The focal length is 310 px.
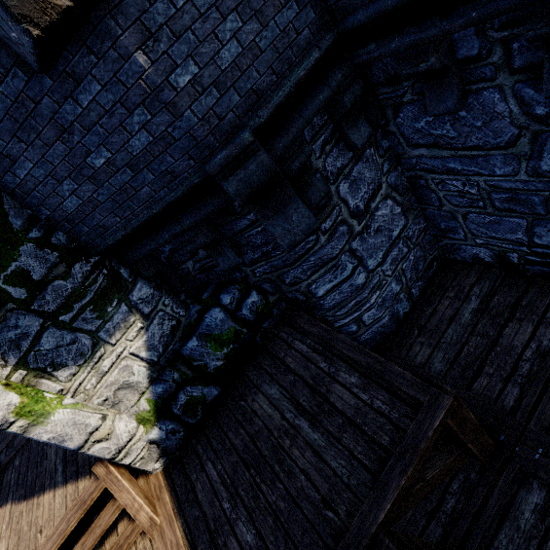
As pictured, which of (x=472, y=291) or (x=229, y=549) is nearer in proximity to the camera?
(x=229, y=549)

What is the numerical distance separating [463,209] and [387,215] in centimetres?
104

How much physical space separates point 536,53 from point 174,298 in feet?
15.0

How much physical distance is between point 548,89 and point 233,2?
264cm

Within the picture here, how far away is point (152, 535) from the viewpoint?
377cm

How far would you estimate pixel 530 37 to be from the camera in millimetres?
2222

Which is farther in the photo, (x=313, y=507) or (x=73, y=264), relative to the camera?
(x=73, y=264)

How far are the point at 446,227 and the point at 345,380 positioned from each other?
329 cm

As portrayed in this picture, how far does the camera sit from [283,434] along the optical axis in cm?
355

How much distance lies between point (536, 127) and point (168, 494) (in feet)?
19.0

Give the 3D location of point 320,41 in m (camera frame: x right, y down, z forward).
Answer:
(0.42, -2.16, 2.79)

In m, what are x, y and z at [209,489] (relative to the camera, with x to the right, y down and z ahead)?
(-0.76, 2.47, 3.70)

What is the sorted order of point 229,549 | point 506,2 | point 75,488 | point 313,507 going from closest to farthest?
point 506,2 → point 313,507 → point 229,549 → point 75,488

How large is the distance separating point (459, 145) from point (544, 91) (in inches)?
45.3

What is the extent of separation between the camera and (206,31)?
228cm

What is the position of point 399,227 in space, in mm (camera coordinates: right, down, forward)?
(1983, -776, 5034)

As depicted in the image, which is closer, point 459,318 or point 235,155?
point 235,155

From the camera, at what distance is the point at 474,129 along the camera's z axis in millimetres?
3468

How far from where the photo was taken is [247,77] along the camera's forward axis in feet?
8.35

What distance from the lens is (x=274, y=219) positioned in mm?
3377

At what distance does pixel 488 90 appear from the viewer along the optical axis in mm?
3037

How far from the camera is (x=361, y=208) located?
4.44m

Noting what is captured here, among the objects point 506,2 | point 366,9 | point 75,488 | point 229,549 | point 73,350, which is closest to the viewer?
point 506,2
